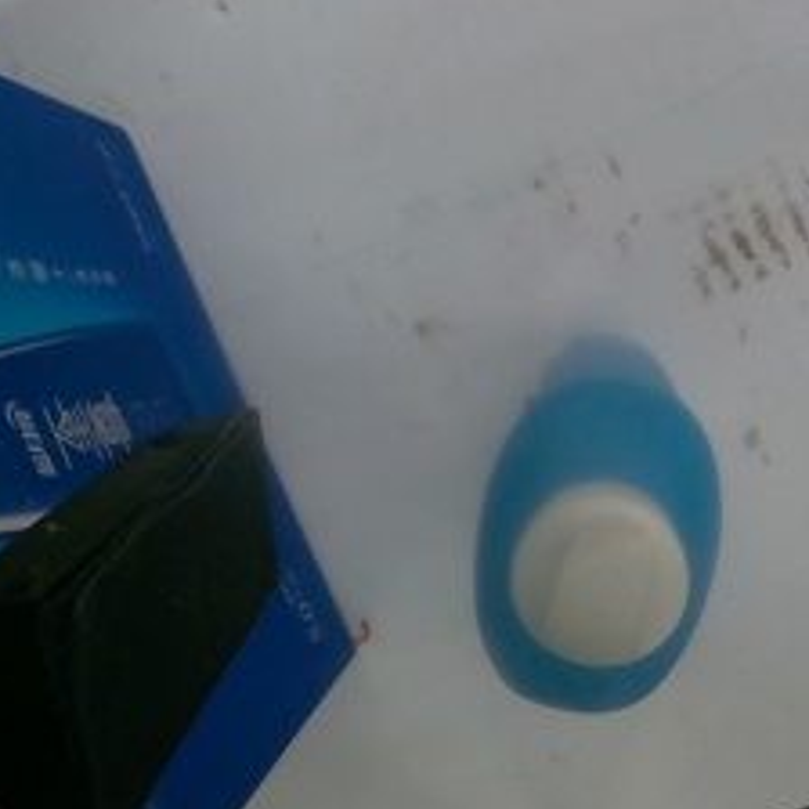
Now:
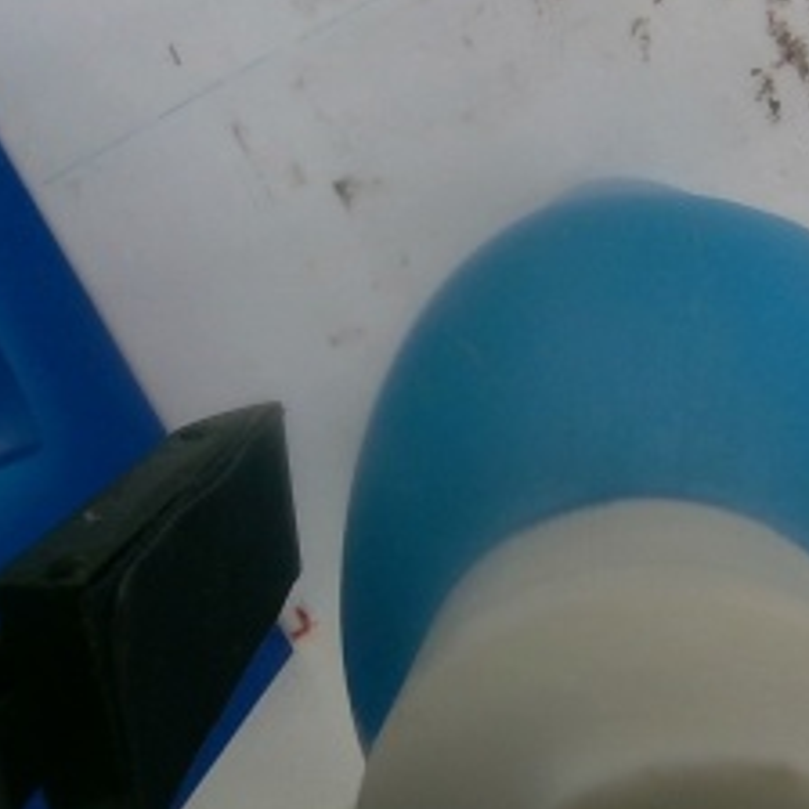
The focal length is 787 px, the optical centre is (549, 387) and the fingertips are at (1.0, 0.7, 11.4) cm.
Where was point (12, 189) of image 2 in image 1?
[201, 318]
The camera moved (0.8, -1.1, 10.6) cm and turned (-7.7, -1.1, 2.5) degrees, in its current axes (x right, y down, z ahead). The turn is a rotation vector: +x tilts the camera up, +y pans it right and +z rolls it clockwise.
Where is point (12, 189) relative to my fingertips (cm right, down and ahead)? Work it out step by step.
In image 1: (201, 318)
Lens distortion: small
Without the rotation = (201, 318) rotated by (7.7, 1.1, -2.5) degrees = (207, 226)
Parallax in x = 207 - 12 = 195 px
Pixels from centre = 207 - 549 = -342 px
Depth = (focal length × move right - pixels from centre × move ahead) / parallax = (787 × 0.8 - (-342) × 10.6) / 195 = (629.6 - (-3625.2)) / 195 = 4254.8 / 195 = 21.8 cm
Right of the camera ≈ -15.1 cm
Down from the camera ≈ -5.5 cm
Offset = (right, down, depth) - fingertips = (-15.1, -5.5, 21.8) - (1.0, 0.7, 11.4) = (-16.1, -6.2, 10.4) cm
Between the fingers? no
